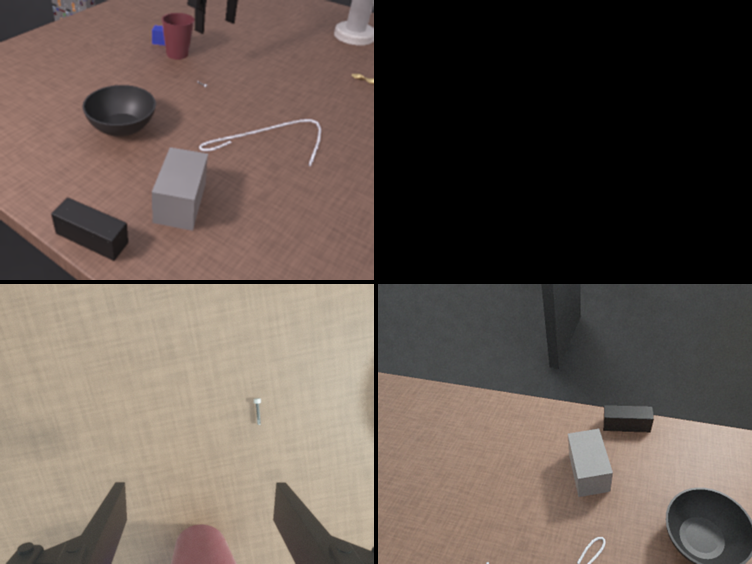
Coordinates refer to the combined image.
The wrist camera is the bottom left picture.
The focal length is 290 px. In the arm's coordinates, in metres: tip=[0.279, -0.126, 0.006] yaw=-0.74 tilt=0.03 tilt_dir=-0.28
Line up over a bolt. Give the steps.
Bolt: at (257, 407)
Where the gripper would land: (192, 445)
Offset right in the image ~ 0.051 m
Offset up in the image ~ 0.032 m
Image right, in the arm's axes = (cos(yaw), sin(yaw)) = (cos(-0.74), sin(-0.74)) = (0.738, -0.674)
Image up, in the arm's axes = (-sin(yaw), cos(yaw)) = (0.674, 0.738)
Move = offset right * image right + offset up * image up = 0.051 * (0.738, -0.674) + 0.032 * (0.674, 0.738) = (0.059, -0.011) m
Target = tip + move = (0.279, -0.126) + (0.059, -0.011) = (0.338, -0.137) m
Distance to move = sqrt(0.059**2 + (-0.011)**2) = 0.060 m
Lined up before moving (within 0.02 m)? 0.060 >= 0.02, so no
